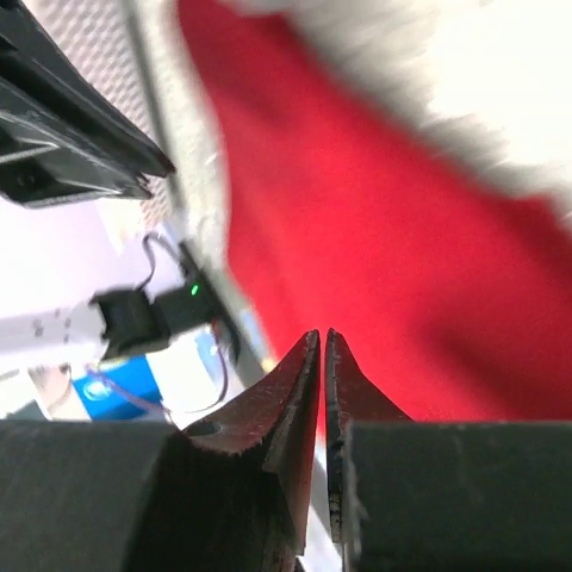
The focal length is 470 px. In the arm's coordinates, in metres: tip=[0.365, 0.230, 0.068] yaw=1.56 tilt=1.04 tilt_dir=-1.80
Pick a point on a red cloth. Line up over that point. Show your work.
Red cloth: pixel (471, 309)
Going straight down, the gripper lands at: (396, 310)
Offset right in the picture ≈ 0.028 m
Offset up in the picture ≈ 0.020 m
Picture right, in the arm's axes = (cos(yaw), sin(yaw)) = (cos(1.56), sin(1.56)) = (0.011, 1.000)
Picture up, in the arm's axes = (-sin(yaw), cos(yaw)) = (-1.000, 0.011)
Move = offset right * picture right + offset up * picture up = 0.028 * (0.011, 1.000) + 0.020 * (-1.000, 0.011) = (-0.020, 0.028) m
Goal = tip + move = (0.365, 0.230) + (-0.020, 0.028) = (0.345, 0.258) m
Length of the move = sqrt((-0.020)^2 + 0.028^2) = 0.034 m
Lined up already (within 0.02 m)? 0.034 >= 0.02, so no
